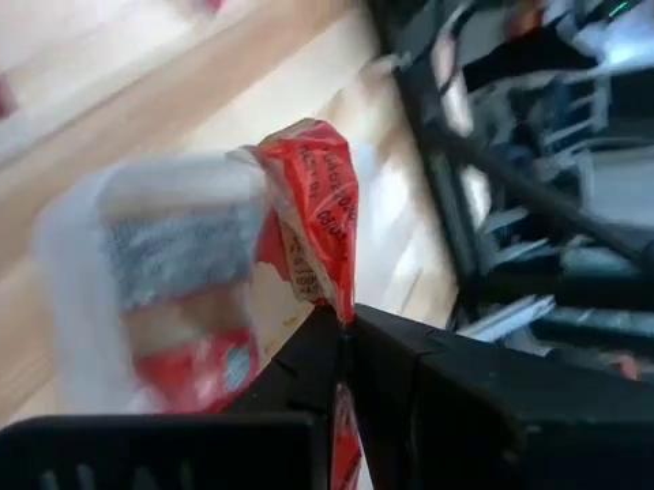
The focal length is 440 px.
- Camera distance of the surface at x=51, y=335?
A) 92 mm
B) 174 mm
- B
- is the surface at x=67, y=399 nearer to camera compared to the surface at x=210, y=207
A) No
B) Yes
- B
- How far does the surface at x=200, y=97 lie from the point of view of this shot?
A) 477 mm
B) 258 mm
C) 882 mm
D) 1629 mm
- B
